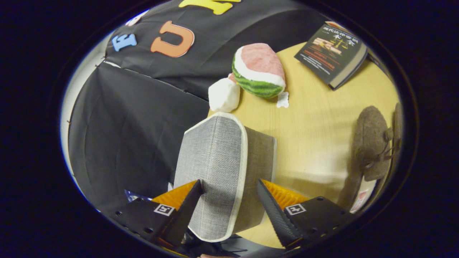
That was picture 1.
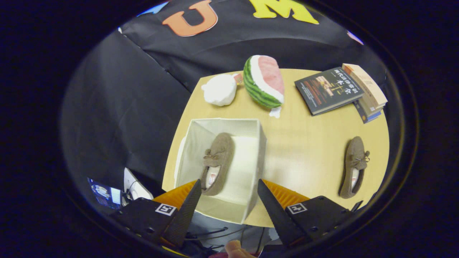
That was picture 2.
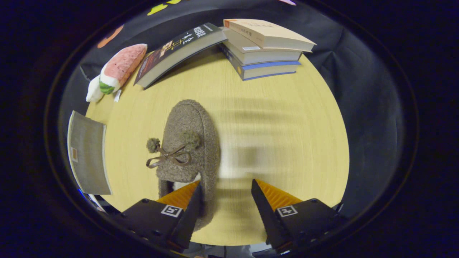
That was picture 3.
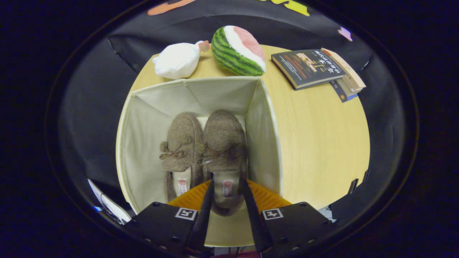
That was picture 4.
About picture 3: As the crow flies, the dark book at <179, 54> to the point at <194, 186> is 28.7 cm.
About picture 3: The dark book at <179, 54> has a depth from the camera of 17.6 cm.
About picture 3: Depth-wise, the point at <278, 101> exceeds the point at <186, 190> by 11.0 cm.
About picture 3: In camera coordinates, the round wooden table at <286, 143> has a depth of 18.9 cm.
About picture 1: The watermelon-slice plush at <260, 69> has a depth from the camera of 24.8 cm.
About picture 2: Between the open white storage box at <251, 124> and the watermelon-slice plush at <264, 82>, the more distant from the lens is the watermelon-slice plush.
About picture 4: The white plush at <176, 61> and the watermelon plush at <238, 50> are 16.7 cm apart.
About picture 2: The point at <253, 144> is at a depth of 38.0 cm.
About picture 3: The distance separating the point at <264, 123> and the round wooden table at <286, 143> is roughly 5.9 cm.
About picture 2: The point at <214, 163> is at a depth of 32.5 cm.
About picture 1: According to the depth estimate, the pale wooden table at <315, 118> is 21.0 cm from the camera.
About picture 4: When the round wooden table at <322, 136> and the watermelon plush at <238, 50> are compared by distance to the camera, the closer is the watermelon plush.
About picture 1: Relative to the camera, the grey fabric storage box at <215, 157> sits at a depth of 14.4 cm.
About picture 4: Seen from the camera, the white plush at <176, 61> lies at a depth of 23.1 cm.
